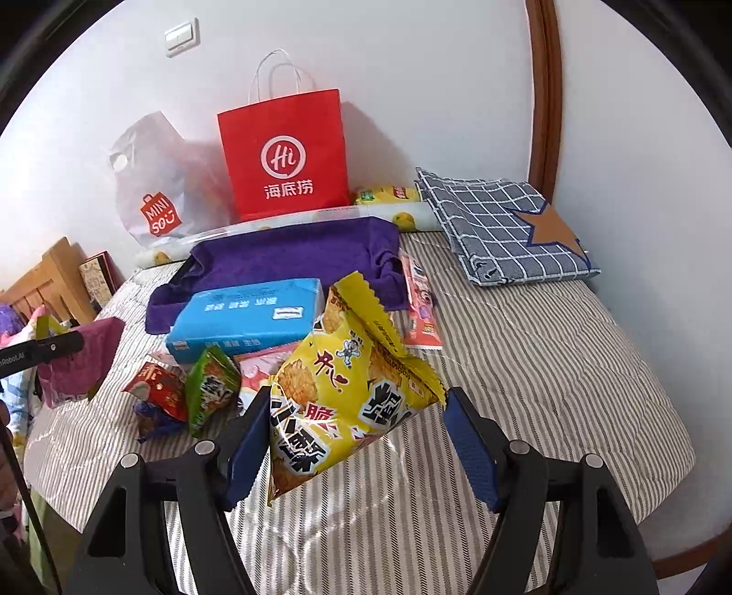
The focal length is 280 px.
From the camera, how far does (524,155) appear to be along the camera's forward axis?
519 mm

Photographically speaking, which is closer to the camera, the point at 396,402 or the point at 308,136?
the point at 396,402

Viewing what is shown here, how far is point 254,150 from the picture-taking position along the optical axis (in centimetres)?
42.2

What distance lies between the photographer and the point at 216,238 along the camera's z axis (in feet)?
1.51

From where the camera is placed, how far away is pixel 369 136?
508 millimetres

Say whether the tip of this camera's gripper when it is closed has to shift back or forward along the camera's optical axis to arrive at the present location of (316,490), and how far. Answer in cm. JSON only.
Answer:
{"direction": "forward", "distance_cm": 4.7}

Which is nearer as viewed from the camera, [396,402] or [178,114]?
[396,402]

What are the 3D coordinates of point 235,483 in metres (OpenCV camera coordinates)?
(-0.034, 0.045, 0.062)

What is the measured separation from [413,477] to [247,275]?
36.3 centimetres

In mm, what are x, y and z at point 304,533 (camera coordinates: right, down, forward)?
(-40, 150, 150)

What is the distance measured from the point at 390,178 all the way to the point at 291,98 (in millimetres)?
290

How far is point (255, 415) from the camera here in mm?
87

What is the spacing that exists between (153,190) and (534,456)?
634 millimetres

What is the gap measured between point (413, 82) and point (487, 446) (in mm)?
634

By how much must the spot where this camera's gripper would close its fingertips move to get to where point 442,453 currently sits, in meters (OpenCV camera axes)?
(0.061, 0.068, 0.064)

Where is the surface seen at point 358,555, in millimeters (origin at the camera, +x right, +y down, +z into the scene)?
(-2, 158, 138)

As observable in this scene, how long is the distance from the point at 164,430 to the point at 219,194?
48.5 centimetres

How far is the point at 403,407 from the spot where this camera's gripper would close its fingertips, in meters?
0.04

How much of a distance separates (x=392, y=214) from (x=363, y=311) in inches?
16.73

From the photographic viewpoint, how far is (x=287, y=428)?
89mm

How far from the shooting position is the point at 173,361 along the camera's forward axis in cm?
26.0

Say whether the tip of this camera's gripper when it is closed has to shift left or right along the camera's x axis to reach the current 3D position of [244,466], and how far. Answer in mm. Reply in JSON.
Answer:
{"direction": "left", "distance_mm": 36}

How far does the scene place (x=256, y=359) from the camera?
7.90 inches

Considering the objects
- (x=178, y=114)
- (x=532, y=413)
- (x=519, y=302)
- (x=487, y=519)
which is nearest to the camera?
(x=487, y=519)

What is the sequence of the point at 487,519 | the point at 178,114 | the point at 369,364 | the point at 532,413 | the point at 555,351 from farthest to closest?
the point at 178,114, the point at 555,351, the point at 532,413, the point at 487,519, the point at 369,364

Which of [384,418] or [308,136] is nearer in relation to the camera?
[384,418]

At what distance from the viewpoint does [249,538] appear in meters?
0.14
